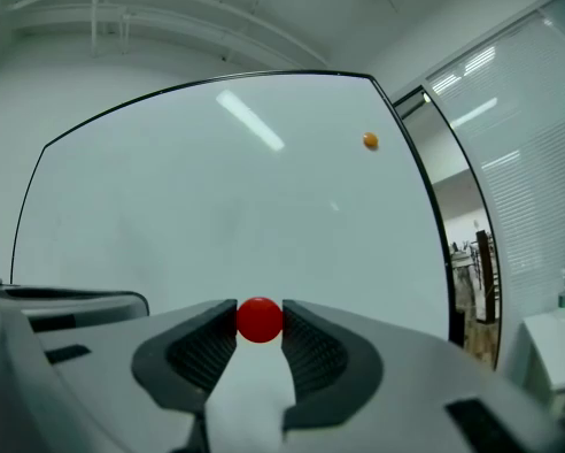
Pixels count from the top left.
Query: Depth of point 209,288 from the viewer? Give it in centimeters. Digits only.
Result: 22.1
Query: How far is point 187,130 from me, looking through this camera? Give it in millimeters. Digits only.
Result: 279
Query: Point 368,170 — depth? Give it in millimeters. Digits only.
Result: 283
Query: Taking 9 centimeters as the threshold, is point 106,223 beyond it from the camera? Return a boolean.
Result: true
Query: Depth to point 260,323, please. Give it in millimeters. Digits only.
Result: 108
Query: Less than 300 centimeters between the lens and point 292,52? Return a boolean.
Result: true
